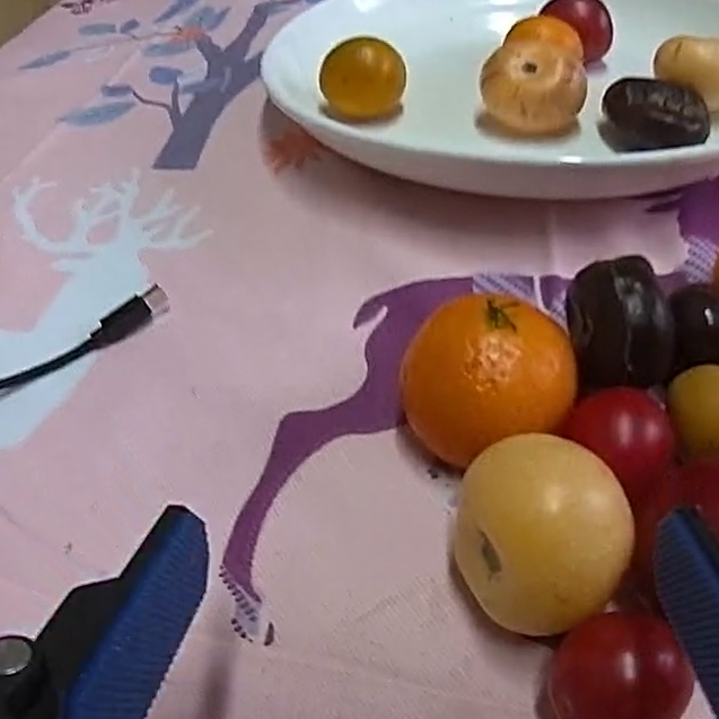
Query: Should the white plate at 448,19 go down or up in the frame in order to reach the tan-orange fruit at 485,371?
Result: down
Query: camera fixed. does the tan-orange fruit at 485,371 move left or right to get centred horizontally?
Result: left
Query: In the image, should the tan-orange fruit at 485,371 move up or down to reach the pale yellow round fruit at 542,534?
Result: down
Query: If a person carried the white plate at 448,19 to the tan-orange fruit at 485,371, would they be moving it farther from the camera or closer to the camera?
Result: closer
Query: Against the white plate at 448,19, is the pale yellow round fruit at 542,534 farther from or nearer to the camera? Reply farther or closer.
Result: closer
